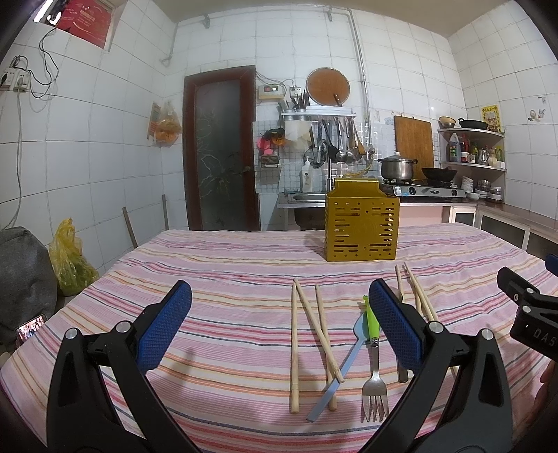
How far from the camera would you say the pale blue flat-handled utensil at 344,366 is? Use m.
0.166 metres, roughly.

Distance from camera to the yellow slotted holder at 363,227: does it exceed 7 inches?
yes

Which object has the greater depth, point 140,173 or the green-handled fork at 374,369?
Point 140,173 lies farther out.

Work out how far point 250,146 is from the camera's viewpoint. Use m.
About 1.674 metres.

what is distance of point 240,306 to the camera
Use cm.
It's roughly 28.2 centimetres from the lens.

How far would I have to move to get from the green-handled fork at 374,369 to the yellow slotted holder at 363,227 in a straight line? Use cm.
The distance is about 29.2 centimetres.

